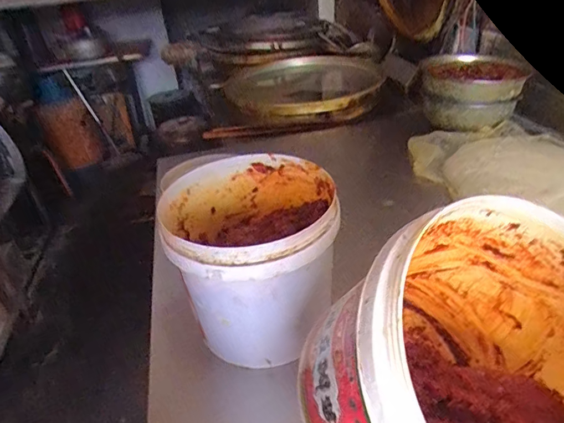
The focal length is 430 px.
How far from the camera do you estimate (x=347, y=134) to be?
164.0 cm

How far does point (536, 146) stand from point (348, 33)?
6.050 feet

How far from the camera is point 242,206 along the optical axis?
2.301ft

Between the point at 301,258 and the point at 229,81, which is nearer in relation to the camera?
the point at 301,258

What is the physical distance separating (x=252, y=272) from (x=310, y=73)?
244.0 cm

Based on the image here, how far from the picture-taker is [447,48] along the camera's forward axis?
1.654 m

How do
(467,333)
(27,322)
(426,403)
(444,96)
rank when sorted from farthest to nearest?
(27,322) → (444,96) → (467,333) → (426,403)

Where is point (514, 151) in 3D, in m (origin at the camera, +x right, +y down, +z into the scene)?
(0.557, -0.142, 1.025)

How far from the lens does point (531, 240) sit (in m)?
0.377

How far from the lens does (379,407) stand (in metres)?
0.258

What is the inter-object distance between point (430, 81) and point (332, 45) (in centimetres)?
149.6

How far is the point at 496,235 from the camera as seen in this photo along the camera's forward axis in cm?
38.6

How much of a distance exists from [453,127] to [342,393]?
107.6cm

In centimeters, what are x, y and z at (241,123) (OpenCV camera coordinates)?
(-14.6, -31.4, 153.5)

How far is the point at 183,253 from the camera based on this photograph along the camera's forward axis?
0.493 meters

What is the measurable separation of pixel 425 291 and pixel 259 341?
0.220 metres

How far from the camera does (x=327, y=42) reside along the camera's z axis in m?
2.630

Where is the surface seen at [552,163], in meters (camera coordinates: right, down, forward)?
(0.596, -0.106, 0.947)

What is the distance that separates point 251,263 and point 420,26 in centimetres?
169.6

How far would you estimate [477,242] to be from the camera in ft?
1.299

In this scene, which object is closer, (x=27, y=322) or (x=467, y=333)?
(x=467, y=333)

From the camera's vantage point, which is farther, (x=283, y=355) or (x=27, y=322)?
(x=27, y=322)

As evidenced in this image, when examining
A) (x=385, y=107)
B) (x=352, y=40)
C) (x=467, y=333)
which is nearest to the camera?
(x=467, y=333)
